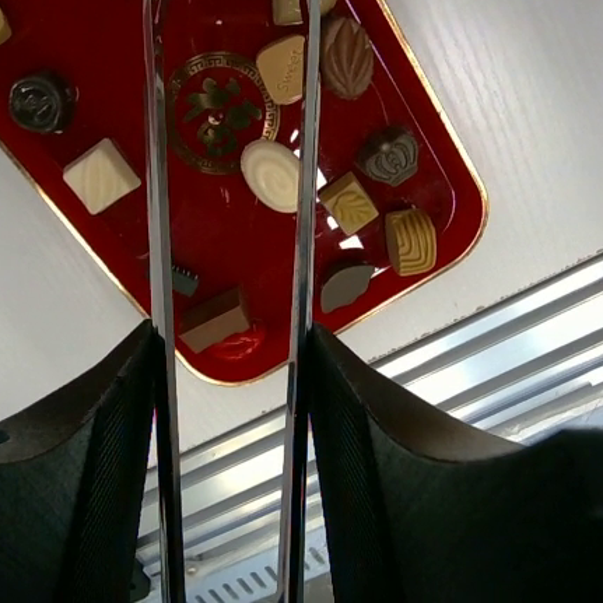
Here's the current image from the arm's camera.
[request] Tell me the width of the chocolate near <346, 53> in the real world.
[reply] 22 millimetres
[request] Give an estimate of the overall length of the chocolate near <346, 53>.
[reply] 32 millimetres
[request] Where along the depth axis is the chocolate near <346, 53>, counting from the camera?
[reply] 229 millimetres
